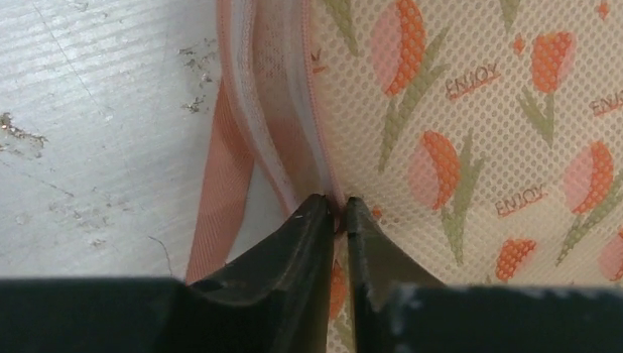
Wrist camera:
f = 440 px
[request] For this image, determine the depth of the point at (497, 253).
(a) 17.0 centimeters
(b) 37.0 centimeters
(c) 80.9 centimeters
[reply] a
[request] For this image, determine the depth of the point at (395, 138).
(a) 26.9 centimeters
(b) 14.4 centimeters
[reply] b
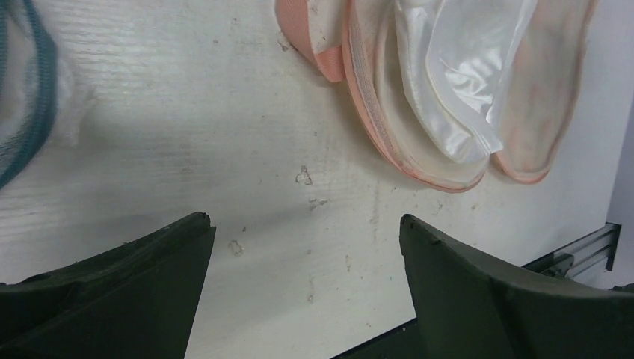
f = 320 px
[request] For this image, determine the depth of the point at (262, 270).
(a) 71.9 centimeters
(b) 38.0 centimeters
(c) 20.1 centimeters
[reply] c
[request] For this image, determine the depth of the point at (431, 221).
(a) 7.1 centimeters
(b) 18.0 centimeters
(c) 28.7 centimeters
(d) 11.3 centimeters
[reply] c
